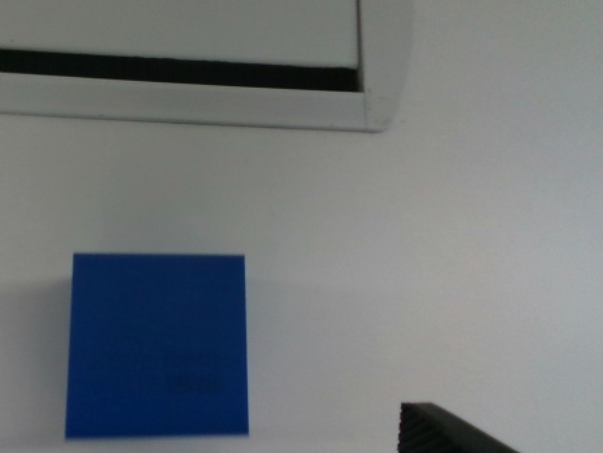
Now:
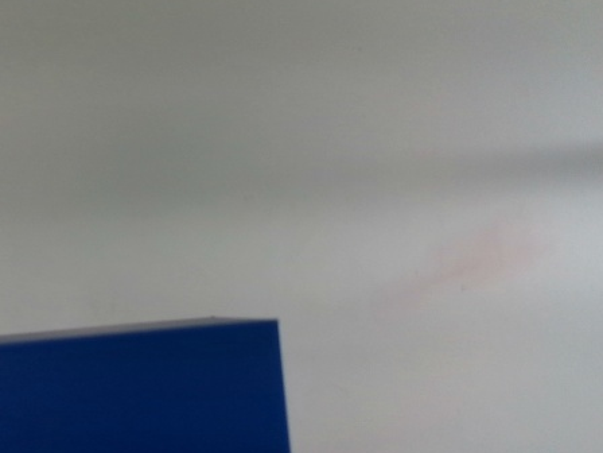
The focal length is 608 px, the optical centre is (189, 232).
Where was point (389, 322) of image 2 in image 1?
out of view
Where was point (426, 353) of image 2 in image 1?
out of view
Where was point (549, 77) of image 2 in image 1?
out of view
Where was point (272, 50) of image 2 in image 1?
out of view
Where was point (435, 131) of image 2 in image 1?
out of view
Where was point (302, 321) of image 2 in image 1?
out of view
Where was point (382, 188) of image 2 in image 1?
out of view
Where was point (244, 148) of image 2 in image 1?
out of view
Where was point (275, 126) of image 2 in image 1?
out of view
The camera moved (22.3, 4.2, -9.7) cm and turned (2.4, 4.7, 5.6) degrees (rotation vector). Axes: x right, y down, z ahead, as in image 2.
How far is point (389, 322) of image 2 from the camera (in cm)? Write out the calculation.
In image 1: out of view, so can't triangulate
Depth: about 31.8 cm
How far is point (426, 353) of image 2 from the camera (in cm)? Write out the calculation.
In image 1: out of view, so can't triangulate
Depth: about 31.7 cm
